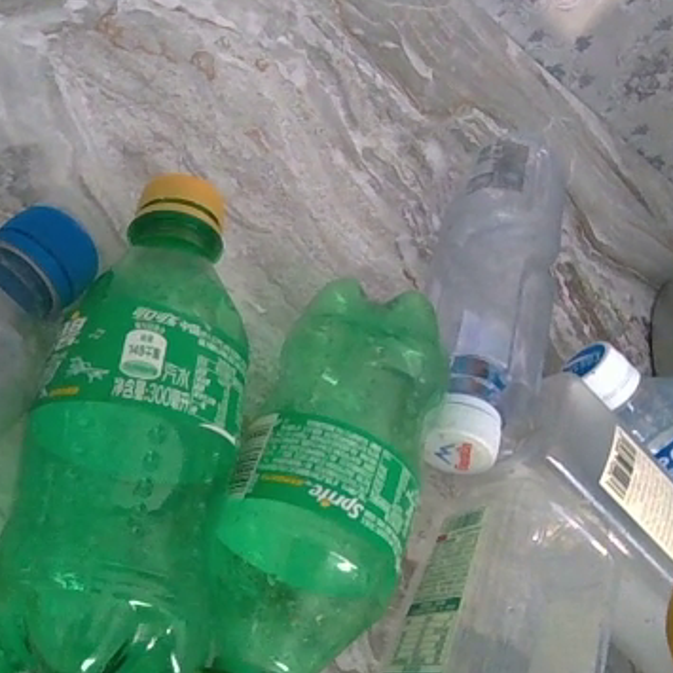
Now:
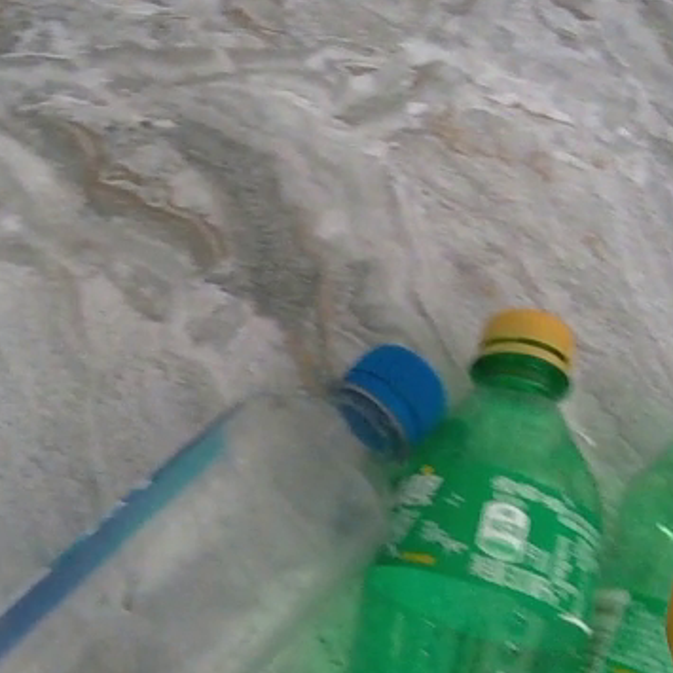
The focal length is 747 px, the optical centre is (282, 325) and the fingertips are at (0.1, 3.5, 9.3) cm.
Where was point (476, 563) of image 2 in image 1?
[118, 385]
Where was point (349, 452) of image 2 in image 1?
out of view
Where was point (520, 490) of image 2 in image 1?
[159, 317]
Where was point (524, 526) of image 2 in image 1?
[162, 347]
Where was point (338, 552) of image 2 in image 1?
out of view
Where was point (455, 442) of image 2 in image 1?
[103, 288]
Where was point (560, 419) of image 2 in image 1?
[211, 270]
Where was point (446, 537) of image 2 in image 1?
[90, 367]
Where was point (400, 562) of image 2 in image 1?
[49, 399]
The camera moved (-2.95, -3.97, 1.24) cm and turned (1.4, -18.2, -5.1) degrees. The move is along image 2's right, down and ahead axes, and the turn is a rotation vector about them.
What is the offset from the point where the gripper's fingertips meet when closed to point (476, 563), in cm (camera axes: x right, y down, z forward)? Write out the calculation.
Same point in image 1: (118, 385)
Lens distortion: small
Corrected for the turn = (118, 385) rotated by (-1.4, 18.2, 5.1) degrees = (352, 398)
Disparity in y = 398 − 563 = -165 px
Pixels from centre = 398 − 325 = 73 px
Depth = (focal length × move down − pixels from centre × move ahead) ÷ disparity = (747 × (-3.97) − 73 × 1.24) ÷ (-165) = (-2965.59 − 90.52) ÷ (-165) = -3056.11 ÷ (-165) = 18.5 cm
Right of the camera = (x − centre x) × depth ÷ focal length = (476 − 282) × 18.5 ÷ 747 = 4.8 cm
Down from the camera = (y − centre y) × depth ÷ focal length = (563 − 325) × 18.5 ÷ 747 = 5.9 cm
From the fingertips = (right, down, depth) − fingertips = (4.8, 5.9, 18.5) − (0.1, 3.5, 9.3) = (4.7, 2.4, 9.2) cm
Would closing now pinch that exact spot? no
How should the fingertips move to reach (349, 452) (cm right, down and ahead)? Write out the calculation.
Same point in image 1: out of view, so can't triangulate
Estimated depth ≈ 20.3 cm
Right of the camera = (x − centre x) × depth ÷ focal length = (349 − 282) × 20.3 ÷ 747 = 1.8 cm
Down from the camera = (y − centre y) × depth ÷ focal length = (452 − 325) × 20.3 ÷ 747 = 3.5 cm
From the fingertips = (right, down, depth) − fingertips = (1.8, 3.5, 20.3) − (0.1, 3.5, 9.3) = (1.7, 0.0, 11.0) cm
Would closing now pinch that exact spot? no
